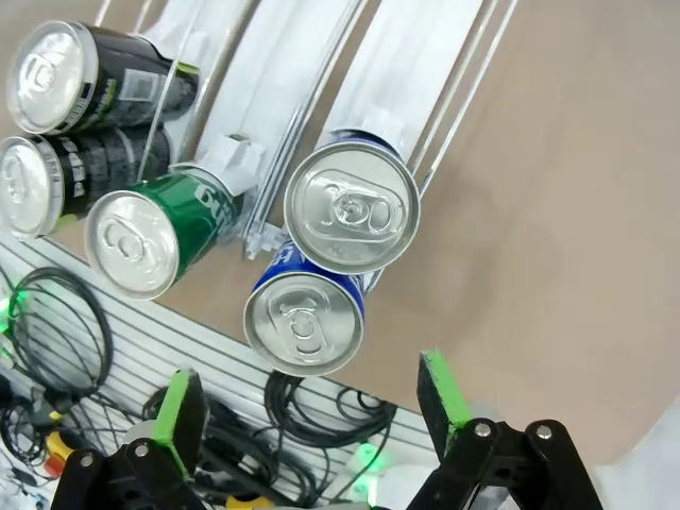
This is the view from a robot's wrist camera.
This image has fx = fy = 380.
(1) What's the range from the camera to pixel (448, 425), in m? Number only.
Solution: 0.10
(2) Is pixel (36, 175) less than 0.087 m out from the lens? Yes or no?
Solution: No
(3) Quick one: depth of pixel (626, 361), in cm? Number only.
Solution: 33
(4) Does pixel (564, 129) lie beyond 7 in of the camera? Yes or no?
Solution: Yes
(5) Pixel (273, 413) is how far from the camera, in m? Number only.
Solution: 0.53
